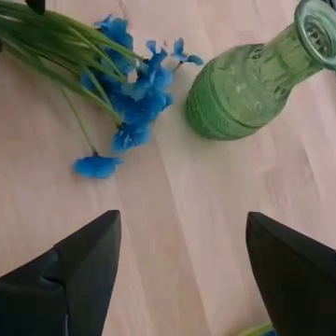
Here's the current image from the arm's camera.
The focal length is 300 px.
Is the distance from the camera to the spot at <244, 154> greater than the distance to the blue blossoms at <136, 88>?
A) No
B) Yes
B

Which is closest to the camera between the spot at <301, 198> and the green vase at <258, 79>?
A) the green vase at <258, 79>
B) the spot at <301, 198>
A

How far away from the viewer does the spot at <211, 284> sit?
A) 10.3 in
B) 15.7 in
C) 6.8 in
A

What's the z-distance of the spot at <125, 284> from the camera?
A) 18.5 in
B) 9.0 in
B

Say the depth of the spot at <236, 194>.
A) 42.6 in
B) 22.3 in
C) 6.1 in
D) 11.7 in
D

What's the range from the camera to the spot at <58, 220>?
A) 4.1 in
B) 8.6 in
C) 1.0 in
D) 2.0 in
B

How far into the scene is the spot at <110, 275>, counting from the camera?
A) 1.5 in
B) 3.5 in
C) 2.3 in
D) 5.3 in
B

